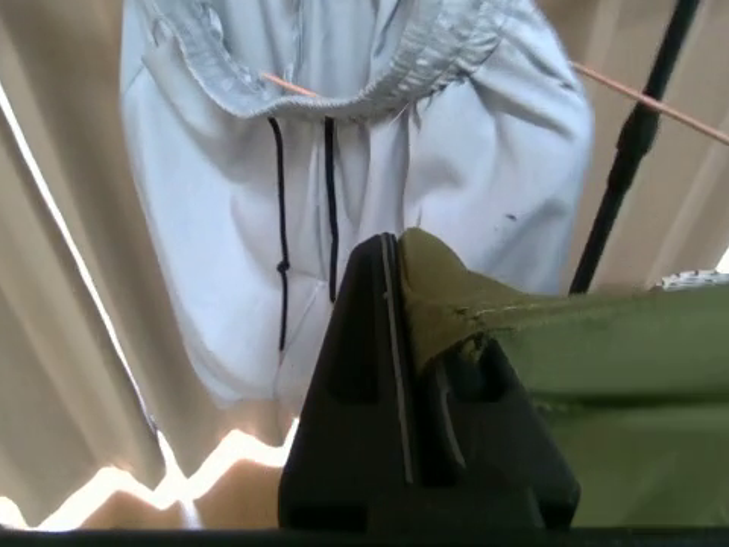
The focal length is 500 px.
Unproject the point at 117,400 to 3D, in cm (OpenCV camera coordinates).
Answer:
(-35.1, 18.0, 69.3)

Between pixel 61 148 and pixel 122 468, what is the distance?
0.559 m

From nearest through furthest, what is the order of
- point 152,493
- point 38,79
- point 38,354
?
point 38,79
point 38,354
point 152,493

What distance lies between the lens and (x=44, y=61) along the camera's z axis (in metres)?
0.427

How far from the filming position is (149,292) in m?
0.612

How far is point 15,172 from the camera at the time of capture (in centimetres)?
46.9

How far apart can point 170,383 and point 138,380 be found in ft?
0.155

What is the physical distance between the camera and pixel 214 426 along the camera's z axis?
820 millimetres

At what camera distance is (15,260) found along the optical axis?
0.527 m

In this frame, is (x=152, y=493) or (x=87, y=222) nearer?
(x=87, y=222)

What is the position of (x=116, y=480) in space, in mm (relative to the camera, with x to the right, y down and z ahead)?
(-420, 351, 822)

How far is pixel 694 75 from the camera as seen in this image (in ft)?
2.160

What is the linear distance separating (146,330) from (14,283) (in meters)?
0.159

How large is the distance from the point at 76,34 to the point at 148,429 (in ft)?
1.833

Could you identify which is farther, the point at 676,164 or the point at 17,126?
the point at 676,164

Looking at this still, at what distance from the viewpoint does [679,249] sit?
0.861 m

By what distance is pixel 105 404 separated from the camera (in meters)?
0.695

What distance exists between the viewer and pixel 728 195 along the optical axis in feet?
2.667

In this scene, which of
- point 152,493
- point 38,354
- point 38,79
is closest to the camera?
point 38,79

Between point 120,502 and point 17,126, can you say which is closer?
point 17,126

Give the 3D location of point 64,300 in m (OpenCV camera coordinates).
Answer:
(-0.352, 0.031, 0.571)

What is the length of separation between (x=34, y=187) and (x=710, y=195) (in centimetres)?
94.8

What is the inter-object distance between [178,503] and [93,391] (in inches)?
13.33
